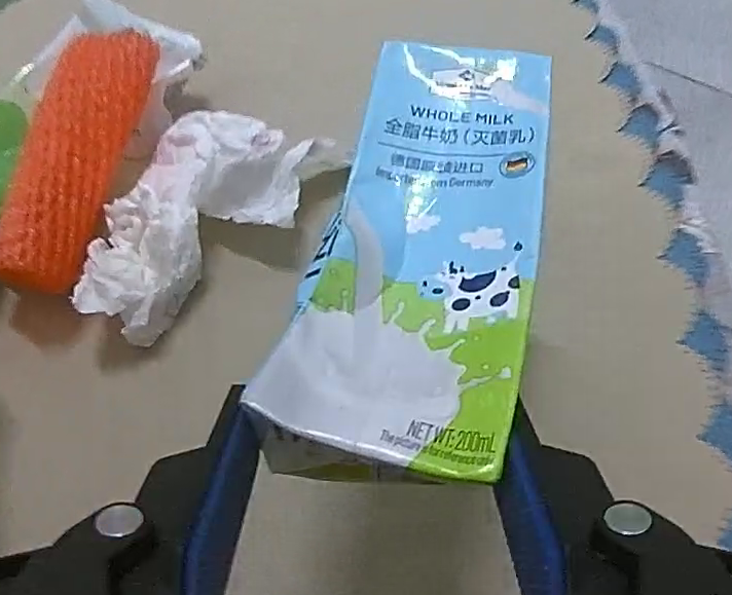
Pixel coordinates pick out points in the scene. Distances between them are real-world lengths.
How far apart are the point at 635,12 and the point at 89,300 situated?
1.323 m

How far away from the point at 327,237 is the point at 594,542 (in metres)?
0.086

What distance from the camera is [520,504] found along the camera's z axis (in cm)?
8.9

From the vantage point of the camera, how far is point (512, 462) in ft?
0.315

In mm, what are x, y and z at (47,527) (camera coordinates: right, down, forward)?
(-121, 91, 209)

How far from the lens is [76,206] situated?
0.815 feet

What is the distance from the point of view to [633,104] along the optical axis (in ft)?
0.896

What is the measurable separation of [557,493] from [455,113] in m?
0.096

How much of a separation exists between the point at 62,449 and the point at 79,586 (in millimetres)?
188

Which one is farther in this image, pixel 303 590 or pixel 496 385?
pixel 303 590

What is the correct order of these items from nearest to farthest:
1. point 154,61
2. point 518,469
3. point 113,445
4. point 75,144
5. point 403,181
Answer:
point 518,469 → point 403,181 → point 113,445 → point 75,144 → point 154,61

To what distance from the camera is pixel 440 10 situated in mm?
351

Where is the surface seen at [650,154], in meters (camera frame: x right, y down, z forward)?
(0.126, -0.061, 0.254)

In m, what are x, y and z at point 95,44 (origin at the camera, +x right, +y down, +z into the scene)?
(-0.136, -0.123, 0.276)

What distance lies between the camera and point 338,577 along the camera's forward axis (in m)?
0.185

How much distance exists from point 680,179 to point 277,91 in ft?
0.706

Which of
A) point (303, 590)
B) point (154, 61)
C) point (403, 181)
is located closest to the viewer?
point (403, 181)

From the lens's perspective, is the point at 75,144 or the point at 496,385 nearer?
the point at 496,385

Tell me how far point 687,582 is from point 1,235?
10.89 inches

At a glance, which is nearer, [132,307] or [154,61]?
[132,307]

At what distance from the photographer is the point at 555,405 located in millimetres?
203

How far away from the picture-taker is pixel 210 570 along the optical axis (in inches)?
3.06

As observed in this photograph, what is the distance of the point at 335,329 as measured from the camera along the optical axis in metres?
0.121
